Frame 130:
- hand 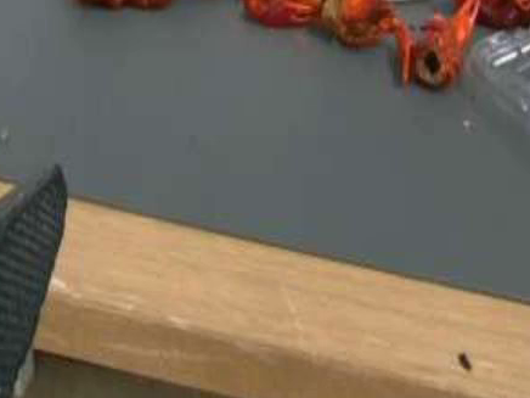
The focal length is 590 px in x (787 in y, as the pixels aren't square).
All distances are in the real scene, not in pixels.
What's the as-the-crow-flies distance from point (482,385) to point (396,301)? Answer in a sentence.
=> A straight line from point (482,385) to point (396,301) would be 37 mm long.
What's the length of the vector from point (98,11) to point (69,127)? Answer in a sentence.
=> Measured in 3D, the distance from point (98,11) to point (69,127) is 115 mm.
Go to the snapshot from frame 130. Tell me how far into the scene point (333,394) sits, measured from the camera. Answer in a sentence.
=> Point (333,394) is at a depth of 211 mm.
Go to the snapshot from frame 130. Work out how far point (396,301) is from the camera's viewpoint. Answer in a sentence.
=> Looking through the camera, point (396,301) is about 229 mm away.
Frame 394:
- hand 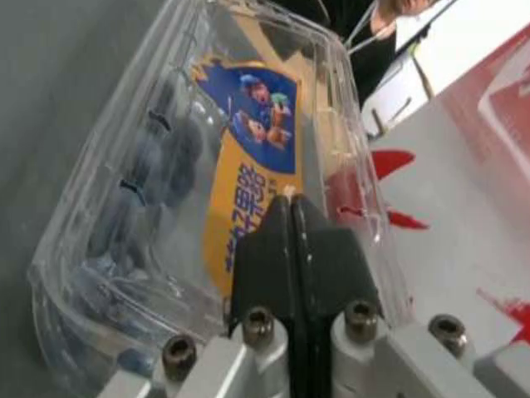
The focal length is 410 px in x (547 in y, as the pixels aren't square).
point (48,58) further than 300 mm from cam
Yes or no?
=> No
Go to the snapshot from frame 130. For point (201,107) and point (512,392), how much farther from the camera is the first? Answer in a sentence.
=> Taking point (512,392) as the reference, point (201,107) is farther away by 100 mm.
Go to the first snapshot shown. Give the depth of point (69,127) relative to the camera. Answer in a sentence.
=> Seen from the camera, point (69,127) lies at a depth of 278 mm.
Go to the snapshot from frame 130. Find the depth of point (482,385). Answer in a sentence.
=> Seen from the camera, point (482,385) lies at a depth of 207 mm.
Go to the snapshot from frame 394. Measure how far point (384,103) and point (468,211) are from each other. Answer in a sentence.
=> The 3D distance between point (384,103) and point (468,211) comes to 2822 mm.
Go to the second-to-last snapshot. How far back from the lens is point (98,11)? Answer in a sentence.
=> Along the camera's viewing axis, point (98,11) is 372 mm out.
